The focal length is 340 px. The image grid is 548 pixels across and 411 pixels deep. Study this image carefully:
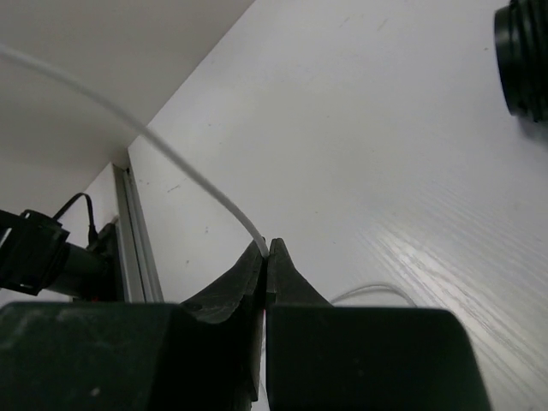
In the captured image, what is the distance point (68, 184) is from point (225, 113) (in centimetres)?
38.9

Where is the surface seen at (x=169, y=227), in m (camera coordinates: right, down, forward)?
(-0.142, 0.031, 0.428)

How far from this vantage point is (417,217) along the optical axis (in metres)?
0.23

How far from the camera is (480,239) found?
0.20 meters

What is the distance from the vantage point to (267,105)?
42.6 cm

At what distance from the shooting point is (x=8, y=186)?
61.1 cm

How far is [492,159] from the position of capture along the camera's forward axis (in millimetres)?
222

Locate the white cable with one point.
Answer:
(183, 167)

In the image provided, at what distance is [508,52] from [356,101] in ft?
0.50

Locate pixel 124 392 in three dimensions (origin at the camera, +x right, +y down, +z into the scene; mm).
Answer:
(-13, 16, 28)

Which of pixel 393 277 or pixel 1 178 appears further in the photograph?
pixel 1 178

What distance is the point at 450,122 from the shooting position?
255 millimetres

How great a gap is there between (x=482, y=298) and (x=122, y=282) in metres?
0.40

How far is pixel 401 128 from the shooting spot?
0.28m

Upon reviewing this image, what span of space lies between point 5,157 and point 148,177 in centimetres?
27.9

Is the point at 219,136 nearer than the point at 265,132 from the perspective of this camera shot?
No

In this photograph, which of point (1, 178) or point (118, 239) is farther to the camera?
point (1, 178)

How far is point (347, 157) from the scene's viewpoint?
0.30 m
